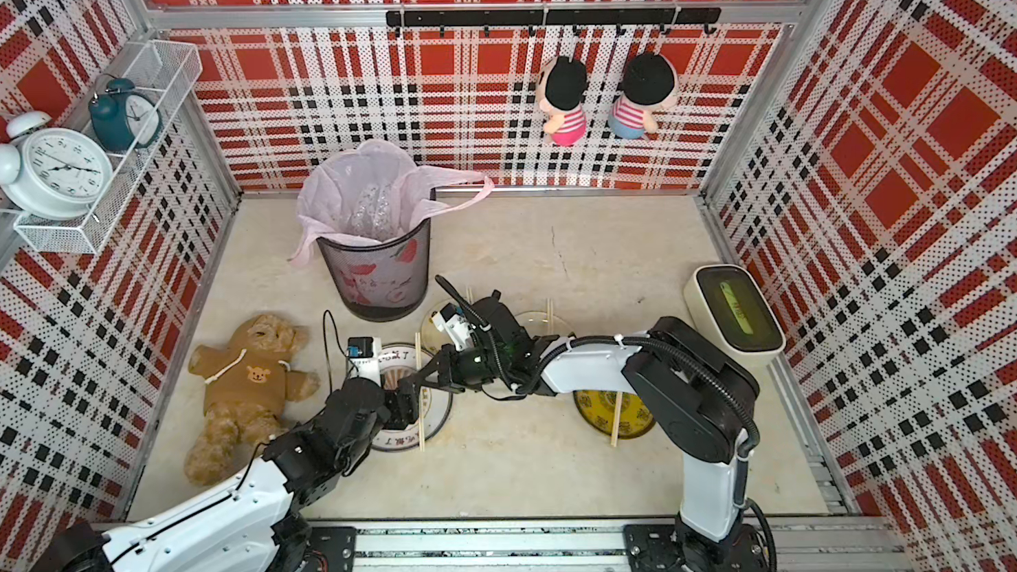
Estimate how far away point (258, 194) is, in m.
1.289
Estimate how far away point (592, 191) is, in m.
1.290
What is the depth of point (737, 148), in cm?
113.9
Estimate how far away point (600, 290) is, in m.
1.069
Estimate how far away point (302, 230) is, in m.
0.819
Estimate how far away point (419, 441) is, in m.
0.824
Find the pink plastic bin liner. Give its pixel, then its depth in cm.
(368, 193), 98.2 cm
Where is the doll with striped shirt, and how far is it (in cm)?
(631, 116), 100.6 cm
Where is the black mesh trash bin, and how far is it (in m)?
(387, 280), 0.893 m
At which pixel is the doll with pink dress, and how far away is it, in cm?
(563, 111), 99.1 cm
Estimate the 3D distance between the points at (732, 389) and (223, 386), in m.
0.753
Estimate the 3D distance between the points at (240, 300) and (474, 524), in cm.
63.5
